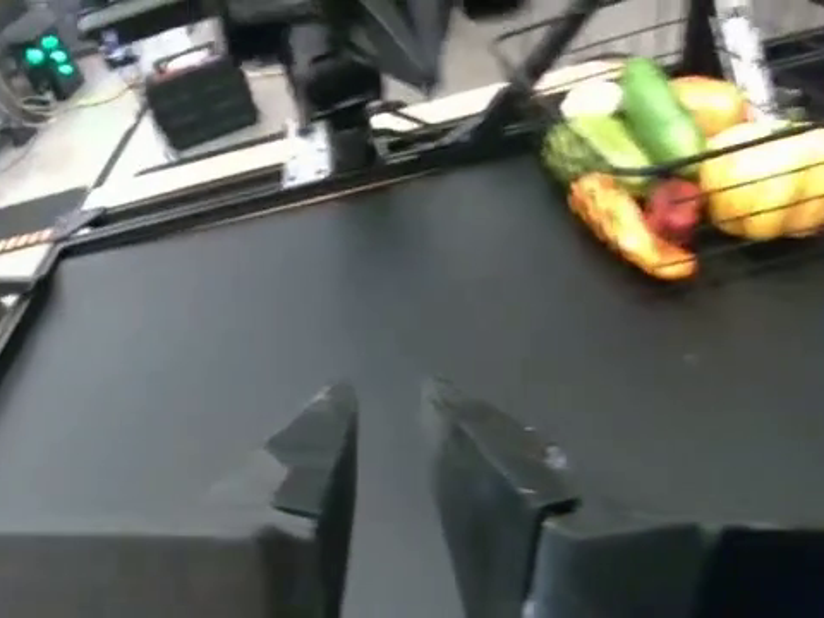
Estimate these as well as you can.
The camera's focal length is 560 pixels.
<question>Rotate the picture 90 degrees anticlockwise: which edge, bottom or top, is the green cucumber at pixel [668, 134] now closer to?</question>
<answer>Top</answer>
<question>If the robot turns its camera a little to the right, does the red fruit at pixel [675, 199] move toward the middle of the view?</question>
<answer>Yes</answer>
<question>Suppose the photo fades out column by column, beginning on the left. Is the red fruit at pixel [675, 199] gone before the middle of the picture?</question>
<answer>No</answer>
